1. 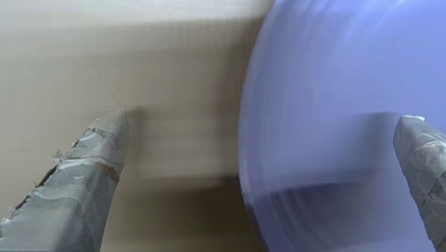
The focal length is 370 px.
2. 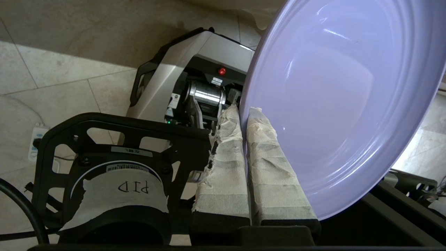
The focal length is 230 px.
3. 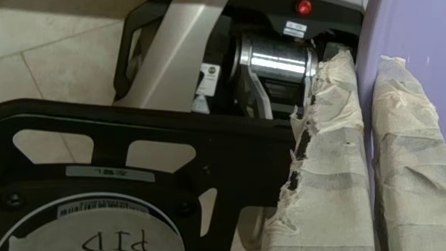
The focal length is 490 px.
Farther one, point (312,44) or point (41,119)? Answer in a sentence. Point (312,44) is more distant.
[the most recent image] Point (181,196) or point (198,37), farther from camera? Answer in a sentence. Point (198,37) is the farther one.
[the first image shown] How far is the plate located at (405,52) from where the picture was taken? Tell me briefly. Somewhere near 14.0 centimeters.
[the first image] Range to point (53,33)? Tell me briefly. Approximately 12.8 centimeters.
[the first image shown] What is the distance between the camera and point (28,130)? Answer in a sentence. The depth is 13.8 centimeters.
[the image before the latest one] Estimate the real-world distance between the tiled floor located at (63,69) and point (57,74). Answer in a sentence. I get 3.0 centimeters.
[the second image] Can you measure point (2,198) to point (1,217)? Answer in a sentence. I'd say 13.6 centimeters.
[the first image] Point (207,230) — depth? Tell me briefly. Close to 16.0 centimeters.
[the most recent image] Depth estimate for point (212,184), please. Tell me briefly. Estimated at 27.8 centimeters.
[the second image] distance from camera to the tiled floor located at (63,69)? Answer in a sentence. I'd say 90.5 centimeters.
